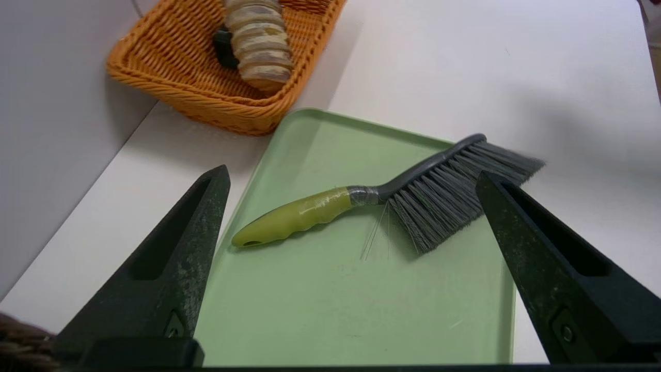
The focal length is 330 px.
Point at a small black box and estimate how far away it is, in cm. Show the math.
Position in the image: (224, 47)
Opposite edges: (219, 28), (229, 68)
Size in pixels = √((229 − 219)² + (68 − 28)²) = 41 px
Physical size ≈ 4.7 cm
Depth = focal length × physical size ÷ size in pixels = 330 × 4.7 ÷ 41 = 37.8 cm
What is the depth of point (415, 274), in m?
0.307
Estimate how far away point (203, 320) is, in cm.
29.0
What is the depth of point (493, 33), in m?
0.474
